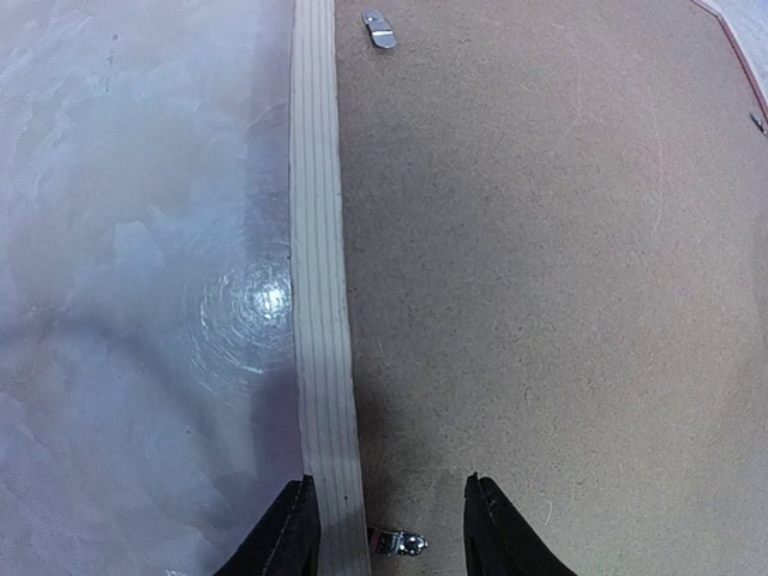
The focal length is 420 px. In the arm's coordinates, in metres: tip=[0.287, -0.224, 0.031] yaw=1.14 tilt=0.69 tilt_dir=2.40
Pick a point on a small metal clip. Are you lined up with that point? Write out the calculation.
Small metal clip: pixel (401, 543)
Spot straight below the gripper: (374, 481)
Error right in the picture ≈ 0.007 m
Error up in the picture ≈ -0.020 m
Picture right, in the arm's axes = (cos(yaw), sin(yaw)) = (cos(1.14), sin(1.14)) = (0.418, 0.909)
Picture up, in the arm's axes = (-sin(yaw), cos(yaw)) = (-0.909, 0.418)
Move = error right · picture right + error up · picture up = 0.007 · (0.418, 0.909) + (-0.020) · (-0.909, 0.418) = (0.021, -0.002) m
Target = tip + move = (0.287, -0.224) + (0.021, -0.002) = (0.308, -0.226) m
Length of the move = √(0.021² + (-0.002)²) = 0.021 m
Lined up (within 0.02 m)? 0.021 ≥ 0.02, so no
